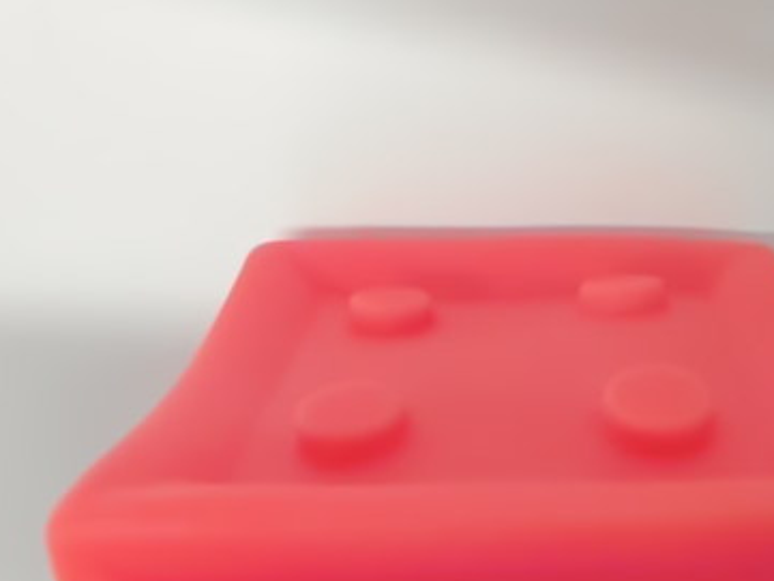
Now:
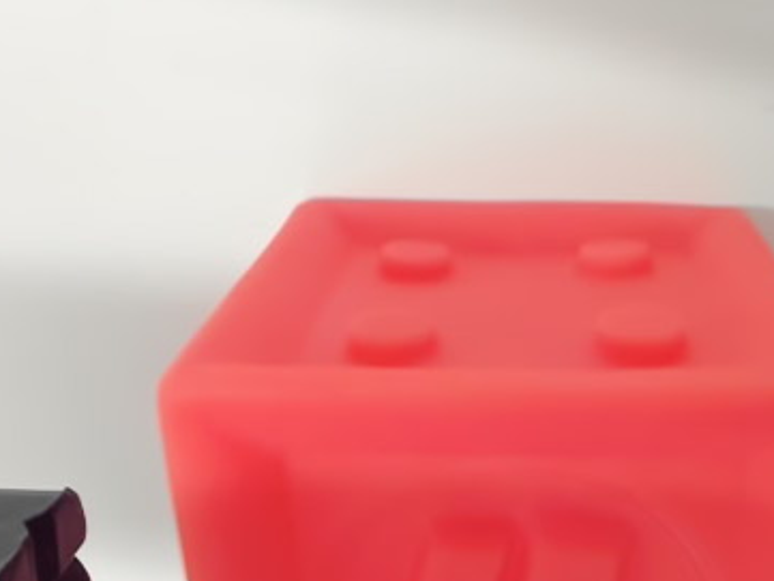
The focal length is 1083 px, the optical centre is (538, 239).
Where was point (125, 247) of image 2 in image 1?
[72, 278]
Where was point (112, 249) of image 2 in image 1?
[58, 280]
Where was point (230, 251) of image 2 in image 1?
[190, 282]
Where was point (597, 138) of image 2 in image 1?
[602, 155]
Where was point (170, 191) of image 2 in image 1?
[122, 215]
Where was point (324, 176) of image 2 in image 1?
[295, 199]
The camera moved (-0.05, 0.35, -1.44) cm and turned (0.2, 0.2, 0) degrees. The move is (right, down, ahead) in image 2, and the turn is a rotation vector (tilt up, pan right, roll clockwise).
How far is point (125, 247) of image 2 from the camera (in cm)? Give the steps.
In image 1: (72, 278)
Lens distortion: small
Corrected for the turn = (72, 278) rotated by (-0.2, -0.2, 0) degrees = (67, 282)
Parallax in x = 67 − 125 = -58 px
Pixels from centre = 67 − 538 = -471 px
Depth = (focal length × move right − pixels from centre × move ahead) ÷ parallax = (1083 × (-0.05) − (-471) × (-1.44)) ÷ (-58) = (-54.15 − 678.24) ÷ (-58) = -732.39 ÷ (-58) = 12.6 cm
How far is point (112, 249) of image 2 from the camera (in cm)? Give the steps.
In image 1: (58, 280)
Lens distortion: small
Corrected for the turn = (58, 280) rotated by (-0.2, -0.2, 0) degrees = (53, 284)
Parallax in x = 53 − 112 = -59 px
Pixels from centre = 53 − 538 = -485 px
Depth = (focal length × move right − pixels from centre × move ahead) ÷ parallax = (1083 × (-0.05) − (-485) × (-1.44)) ÷ (-59) = (-54.15 − 698.4) ÷ (-59) = -752.55 ÷ (-59) = 12.8 cm
